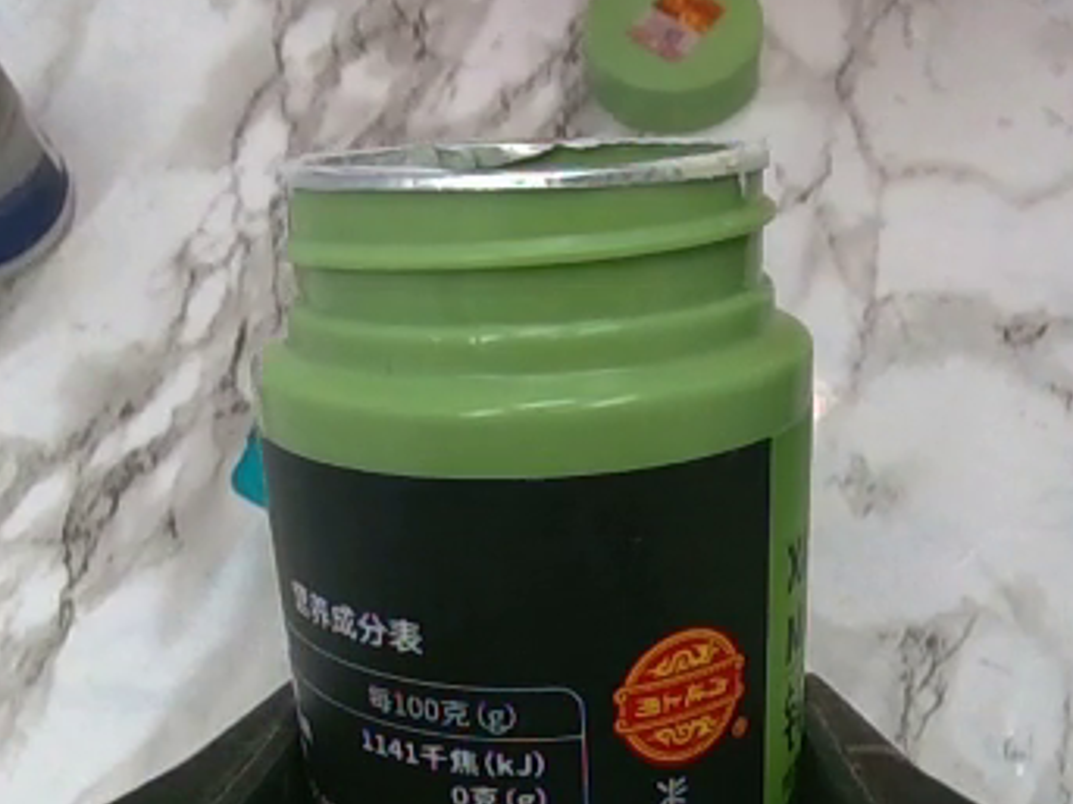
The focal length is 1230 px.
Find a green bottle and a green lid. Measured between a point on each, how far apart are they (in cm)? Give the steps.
Green bottle: pixel (533, 420), depth: about 8.8 cm
Green lid: pixel (671, 23), depth: about 33.2 cm
Offset across the image: about 13.6 cm
Depth offset = 33.2 - 8.8 = 24.4 cm
Total distance = sqrt(offset across the image^2 + depth offset^2) = sqrt(13.6^2 + 24.4^2) = 27.9 cm
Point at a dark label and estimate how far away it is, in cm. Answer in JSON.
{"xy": [527, 655], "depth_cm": 9.4}
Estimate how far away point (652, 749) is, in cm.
9.9
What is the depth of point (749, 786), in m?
0.11
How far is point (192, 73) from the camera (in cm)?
35.4
